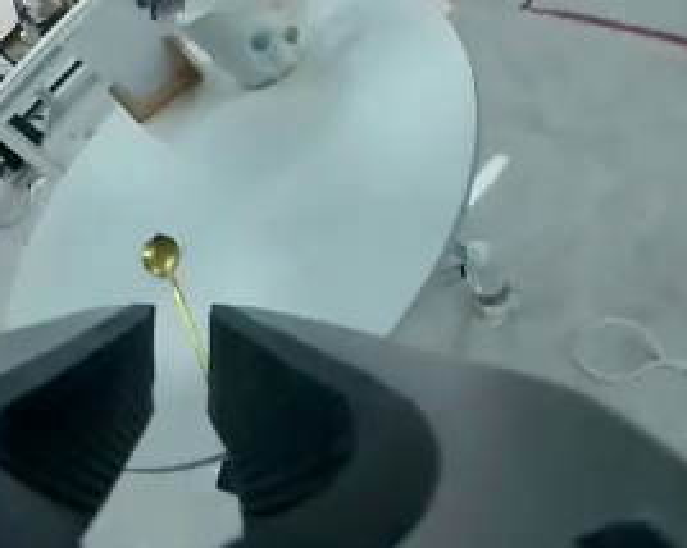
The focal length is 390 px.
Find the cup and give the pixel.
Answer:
[260,49]

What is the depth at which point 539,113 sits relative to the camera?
96.4 cm

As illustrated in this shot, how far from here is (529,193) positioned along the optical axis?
3.034 feet

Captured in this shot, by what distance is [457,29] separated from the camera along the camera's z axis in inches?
45.65

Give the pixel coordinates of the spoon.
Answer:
[162, 254]

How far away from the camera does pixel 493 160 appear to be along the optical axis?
0.99 meters

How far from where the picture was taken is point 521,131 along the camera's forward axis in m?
0.98

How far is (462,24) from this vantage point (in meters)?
1.16

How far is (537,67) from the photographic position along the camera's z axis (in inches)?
39.42
